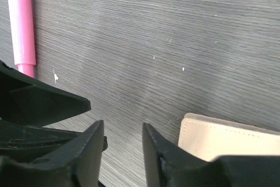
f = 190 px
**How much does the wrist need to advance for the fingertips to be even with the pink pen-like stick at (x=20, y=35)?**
189 mm

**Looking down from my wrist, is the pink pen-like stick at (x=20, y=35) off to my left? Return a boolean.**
True

